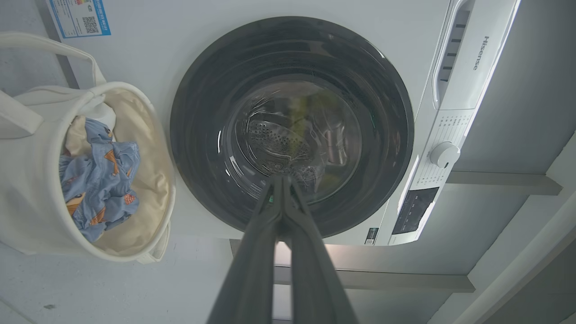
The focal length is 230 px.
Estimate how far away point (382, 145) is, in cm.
46.0
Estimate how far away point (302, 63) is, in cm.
39.3
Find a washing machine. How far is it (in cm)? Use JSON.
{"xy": [321, 91], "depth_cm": 43.6}
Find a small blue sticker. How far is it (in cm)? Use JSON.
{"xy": [78, 14], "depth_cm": 37.4}
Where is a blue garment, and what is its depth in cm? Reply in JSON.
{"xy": [96, 176], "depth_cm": 33.3}
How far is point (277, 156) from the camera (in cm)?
54.7
